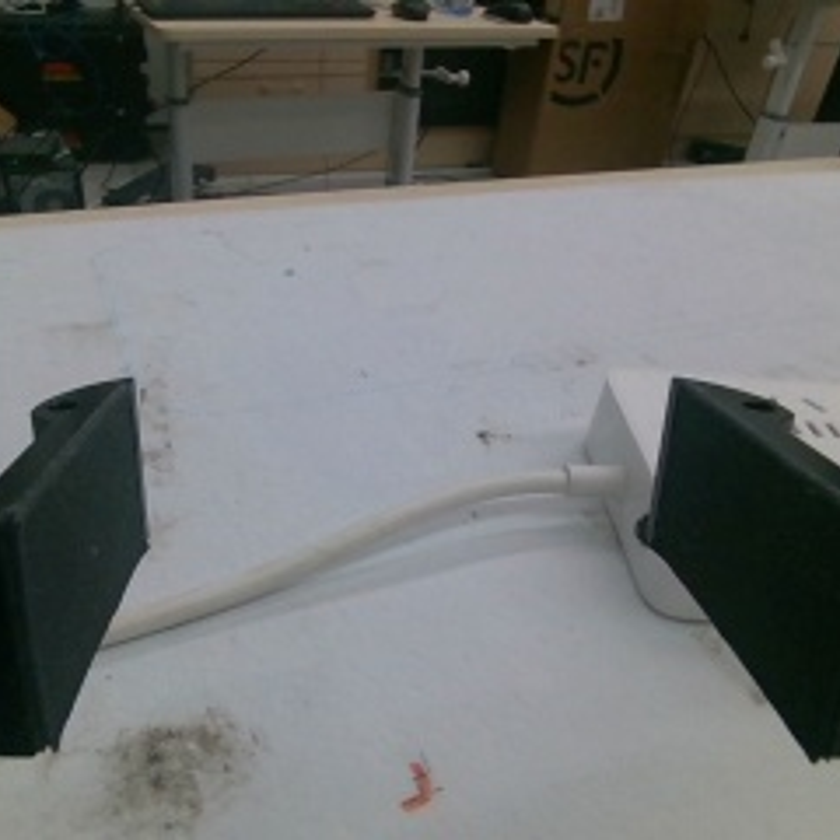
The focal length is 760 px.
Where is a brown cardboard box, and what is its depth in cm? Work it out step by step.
Location: (593, 96)
Edges: (509, 87), (680, 87)
Size in the image = 680 - 509 = 171 px
Actual size ≈ 60.8 cm
Depth = focal length * actual size / size in the image = 760 * 60.8 / 171 = 270.2 cm
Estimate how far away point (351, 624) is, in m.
0.204
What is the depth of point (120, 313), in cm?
34.4
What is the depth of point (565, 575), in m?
0.222
